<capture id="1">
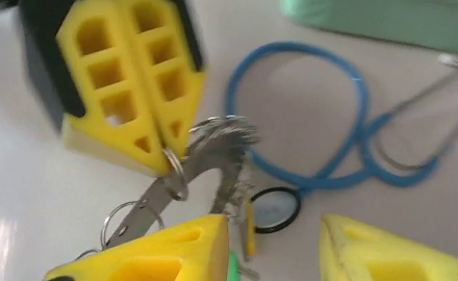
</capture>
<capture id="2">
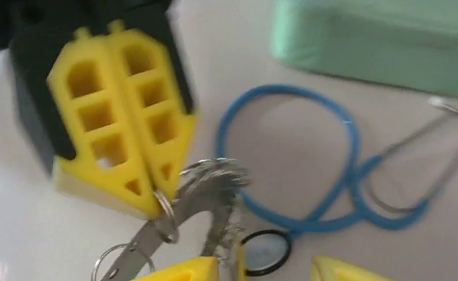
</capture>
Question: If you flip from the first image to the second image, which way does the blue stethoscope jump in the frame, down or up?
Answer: Down

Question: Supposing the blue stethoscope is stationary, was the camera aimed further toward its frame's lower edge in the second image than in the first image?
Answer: No

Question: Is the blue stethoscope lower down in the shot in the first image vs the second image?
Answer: No

